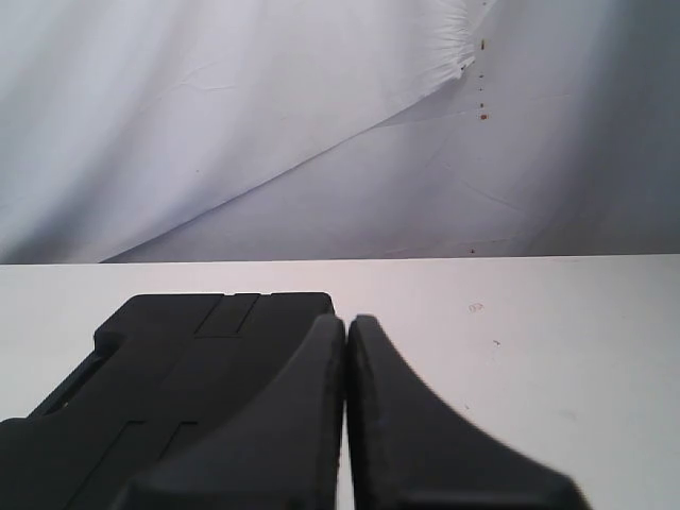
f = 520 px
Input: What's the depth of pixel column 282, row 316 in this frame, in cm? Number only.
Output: 48.7
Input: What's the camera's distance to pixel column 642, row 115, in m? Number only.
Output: 0.839
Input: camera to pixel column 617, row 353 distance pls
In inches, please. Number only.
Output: 18.7
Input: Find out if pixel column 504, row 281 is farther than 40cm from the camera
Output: Yes.
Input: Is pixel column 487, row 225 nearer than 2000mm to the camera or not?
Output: Yes.
